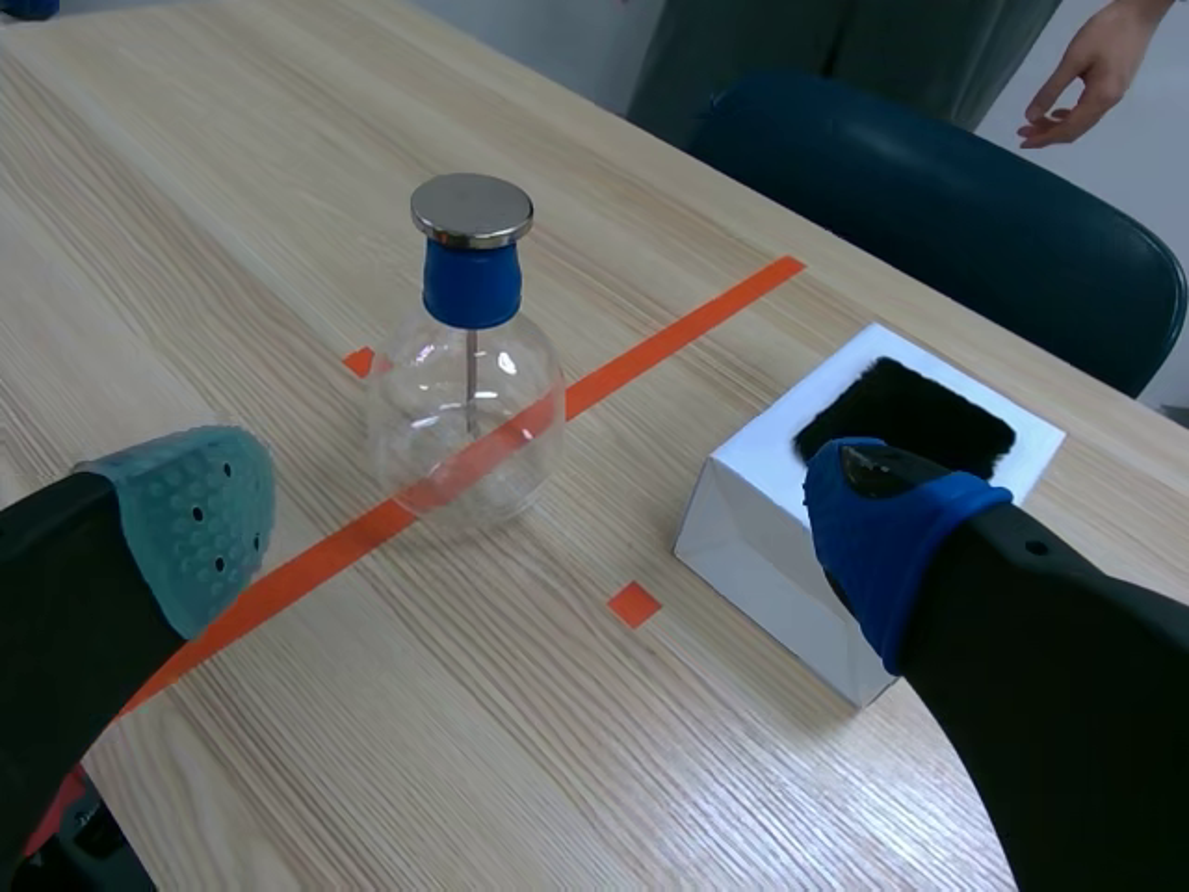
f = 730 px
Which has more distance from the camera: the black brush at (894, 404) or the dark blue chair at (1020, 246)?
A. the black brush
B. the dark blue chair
B
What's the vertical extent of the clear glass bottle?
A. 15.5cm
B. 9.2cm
A
